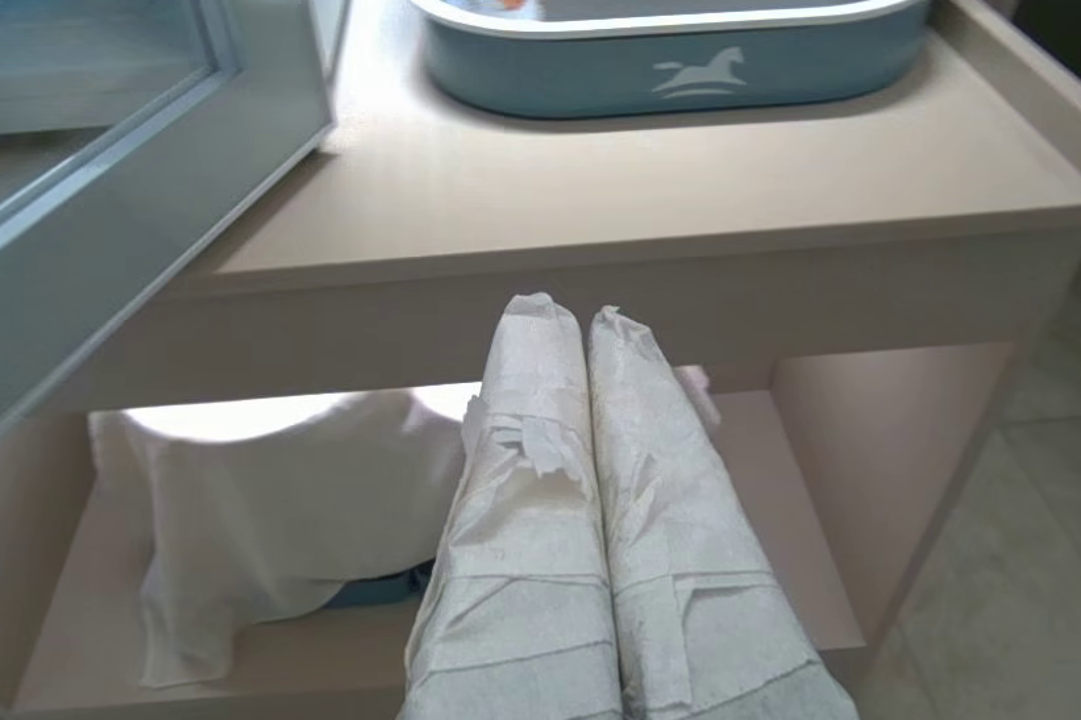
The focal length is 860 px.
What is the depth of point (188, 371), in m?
0.49
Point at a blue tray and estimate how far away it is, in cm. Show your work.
Position in the image: (676, 51)
Edges: (425, 19), (926, 19)
Apparent size = 926 - 425 = 501 px
Real size ≈ 30.7 cm
Depth = focal length · real size / apparent size = 860 · 30.7 / 501 = 52.7 cm
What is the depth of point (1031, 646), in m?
1.21
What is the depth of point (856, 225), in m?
0.45
